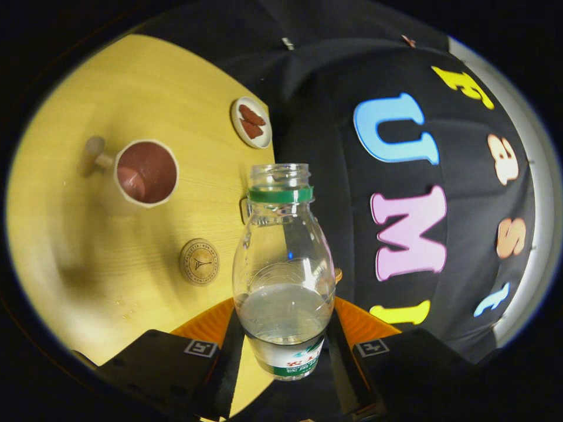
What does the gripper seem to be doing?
It seems to be holding or grasping a clear plastic bottle, perhaps to move it or pour from it.
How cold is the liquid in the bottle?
Can't tell from a photo.
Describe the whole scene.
A gripper with orange and black fingers is at a clear, open bottle partly filled with liquid, above a yellow table. A mug, a round coaster and a small white dish with reddish-brown pieces are on the table. Beyond it is a black cloth with large colorful letters on it.
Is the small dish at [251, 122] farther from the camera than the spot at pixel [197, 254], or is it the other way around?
the small dish at [251, 122]
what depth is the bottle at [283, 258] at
about 3.4 inches
